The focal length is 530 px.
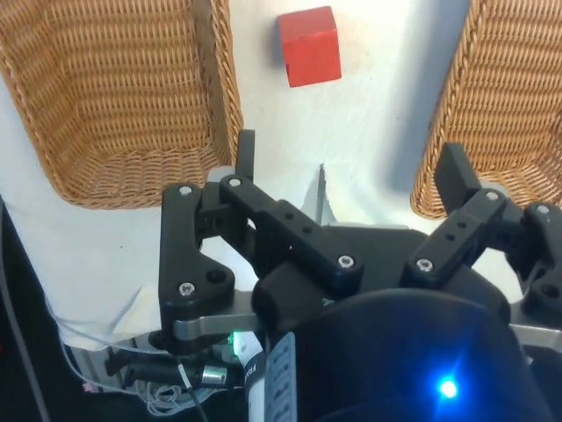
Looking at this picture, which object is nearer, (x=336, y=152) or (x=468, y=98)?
(x=468, y=98)

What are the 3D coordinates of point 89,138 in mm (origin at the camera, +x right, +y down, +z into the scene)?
(-201, -86, 558)

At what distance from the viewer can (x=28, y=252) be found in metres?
0.69

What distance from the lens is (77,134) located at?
547 mm

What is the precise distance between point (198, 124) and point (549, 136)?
1.247ft

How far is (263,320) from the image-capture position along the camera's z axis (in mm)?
140

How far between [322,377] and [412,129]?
1.685 feet

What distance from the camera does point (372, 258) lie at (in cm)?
14.6

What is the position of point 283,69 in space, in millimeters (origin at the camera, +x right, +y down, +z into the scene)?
(0, -148, 526)

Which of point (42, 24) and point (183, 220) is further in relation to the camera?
point (42, 24)

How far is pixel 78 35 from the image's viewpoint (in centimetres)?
48.3

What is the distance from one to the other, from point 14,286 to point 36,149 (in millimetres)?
319

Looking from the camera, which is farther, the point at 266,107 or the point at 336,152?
the point at 336,152

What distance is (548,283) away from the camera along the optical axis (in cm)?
13.8

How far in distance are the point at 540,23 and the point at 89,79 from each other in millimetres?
425

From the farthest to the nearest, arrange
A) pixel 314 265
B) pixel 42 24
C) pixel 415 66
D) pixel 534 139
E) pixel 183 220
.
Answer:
pixel 534 139
pixel 415 66
pixel 42 24
pixel 183 220
pixel 314 265

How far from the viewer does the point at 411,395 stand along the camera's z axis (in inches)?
3.85

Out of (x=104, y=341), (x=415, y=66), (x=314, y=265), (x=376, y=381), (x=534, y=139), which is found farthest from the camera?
(x=104, y=341)

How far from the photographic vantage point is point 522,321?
143 millimetres

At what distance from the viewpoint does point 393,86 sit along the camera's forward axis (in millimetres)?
547

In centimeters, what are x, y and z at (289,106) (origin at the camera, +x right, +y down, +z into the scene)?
(0.7, -11.9, 55.6)

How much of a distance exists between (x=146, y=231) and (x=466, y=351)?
0.61 meters

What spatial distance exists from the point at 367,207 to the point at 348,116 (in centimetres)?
13.9
